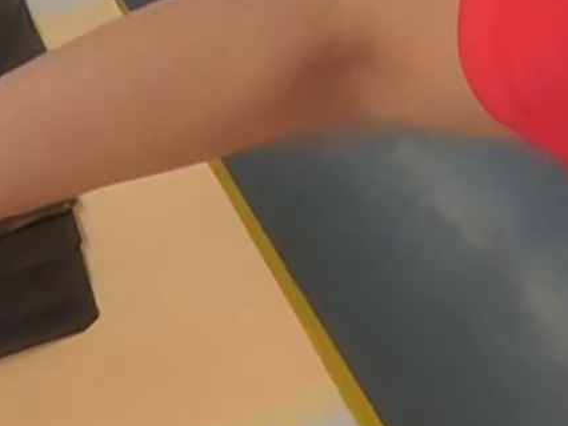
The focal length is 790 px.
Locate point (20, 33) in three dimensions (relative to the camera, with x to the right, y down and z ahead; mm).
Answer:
(-198, -135, 587)

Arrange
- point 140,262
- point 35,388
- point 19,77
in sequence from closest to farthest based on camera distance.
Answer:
1. point 19,77
2. point 35,388
3. point 140,262

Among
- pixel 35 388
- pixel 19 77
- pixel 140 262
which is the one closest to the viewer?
pixel 19 77

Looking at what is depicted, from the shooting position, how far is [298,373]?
0.411m

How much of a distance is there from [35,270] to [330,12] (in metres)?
0.231

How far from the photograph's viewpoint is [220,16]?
318 mm

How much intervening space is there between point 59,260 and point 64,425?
0.095 meters

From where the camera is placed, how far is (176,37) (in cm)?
32.1

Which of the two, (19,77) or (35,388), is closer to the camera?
(19,77)

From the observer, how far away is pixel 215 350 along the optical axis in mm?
420

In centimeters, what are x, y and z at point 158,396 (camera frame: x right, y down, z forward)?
(-6.3, 9.0, 40.3)

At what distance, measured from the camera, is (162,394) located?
0.403 m

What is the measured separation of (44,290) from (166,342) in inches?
2.90

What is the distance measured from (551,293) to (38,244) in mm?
1050

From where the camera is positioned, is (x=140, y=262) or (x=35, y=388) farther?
(x=140, y=262)

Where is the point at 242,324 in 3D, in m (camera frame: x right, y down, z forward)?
(-0.022, 0.059, 0.428)

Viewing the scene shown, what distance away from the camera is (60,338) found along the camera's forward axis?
42.0cm

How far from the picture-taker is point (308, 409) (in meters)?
0.396

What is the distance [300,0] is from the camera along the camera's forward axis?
313 mm

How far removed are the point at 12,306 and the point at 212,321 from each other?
0.350 feet

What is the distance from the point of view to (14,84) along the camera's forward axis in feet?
1.049

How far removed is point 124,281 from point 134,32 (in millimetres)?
163
